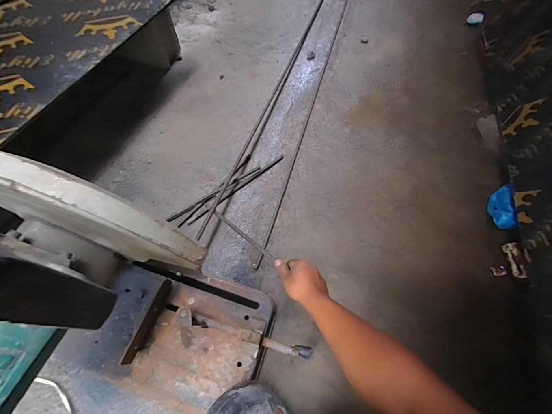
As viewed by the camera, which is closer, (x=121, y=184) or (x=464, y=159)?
(x=121, y=184)

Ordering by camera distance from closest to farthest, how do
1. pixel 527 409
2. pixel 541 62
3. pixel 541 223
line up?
1. pixel 527 409
2. pixel 541 223
3. pixel 541 62

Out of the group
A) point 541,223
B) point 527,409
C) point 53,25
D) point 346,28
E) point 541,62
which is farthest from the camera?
point 346,28

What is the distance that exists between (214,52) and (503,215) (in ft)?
3.802

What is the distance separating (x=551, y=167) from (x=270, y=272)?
0.775 metres

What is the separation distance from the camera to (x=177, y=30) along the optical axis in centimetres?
113.8

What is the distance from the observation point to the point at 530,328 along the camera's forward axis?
22.50 inches

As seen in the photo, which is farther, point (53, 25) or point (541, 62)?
point (541, 62)

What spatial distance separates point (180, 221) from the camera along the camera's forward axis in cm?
76.3

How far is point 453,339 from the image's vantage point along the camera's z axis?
0.632 metres

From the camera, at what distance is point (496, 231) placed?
75.3 cm

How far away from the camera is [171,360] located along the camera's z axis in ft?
1.810

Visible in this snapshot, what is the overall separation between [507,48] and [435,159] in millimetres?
592

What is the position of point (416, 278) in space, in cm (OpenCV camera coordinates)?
(38.0, 19.3, 72.8)

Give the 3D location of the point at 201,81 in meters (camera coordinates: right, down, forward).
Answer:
(-0.283, -0.474, 1.015)

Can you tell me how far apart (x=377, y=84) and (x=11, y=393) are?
121.7 centimetres

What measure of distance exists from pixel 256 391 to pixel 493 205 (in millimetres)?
794

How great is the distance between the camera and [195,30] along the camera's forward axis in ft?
3.799

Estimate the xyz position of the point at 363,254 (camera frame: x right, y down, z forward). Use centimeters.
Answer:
(24.0, 13.0, 73.7)

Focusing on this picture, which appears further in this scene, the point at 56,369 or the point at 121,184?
the point at 121,184

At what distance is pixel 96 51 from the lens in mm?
689

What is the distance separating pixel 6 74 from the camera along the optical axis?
2.117ft

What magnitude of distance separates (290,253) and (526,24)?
1.237m
